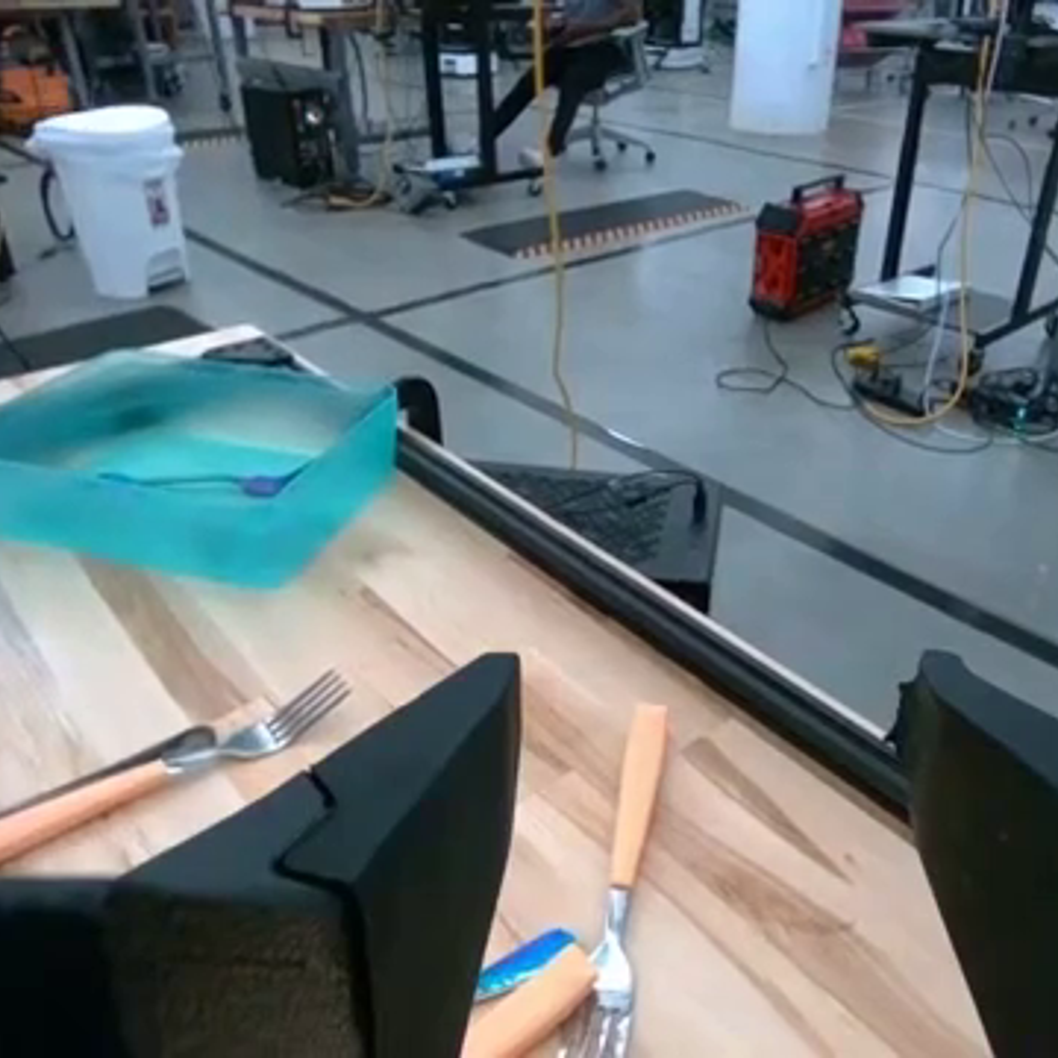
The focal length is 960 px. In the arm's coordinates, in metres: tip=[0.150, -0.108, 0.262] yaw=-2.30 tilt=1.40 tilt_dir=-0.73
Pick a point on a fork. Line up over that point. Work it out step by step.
Fork: at (4, 839)
Going straight down, the gripper lands: below the image
Gap right in the image ~ -0.284 m
Gap up in the image ~ 0.204 m
Image right, in the arm's axes = (cos(yaw), sin(yaw)) = (cos(-2.30), sin(-2.30)) = (-0.666, -0.746)
Image up, in the arm's axes = (-sin(yaw), cos(yaw)) = (0.746, -0.666)
Move = gap right * image right + gap up * image up = -0.284 * (-0.666, -0.746) + 0.204 * (0.746, -0.666) = (0.341, 0.076) m
New position = tip + move = (0.150, -0.108) + (0.341, 0.076) = (0.491, -0.032) m
Length of the move = sqrt(0.341**2 + 0.076**2) = 0.349 m
Already lined up (within 0.02 m)? 0.349 >= 0.02, so no
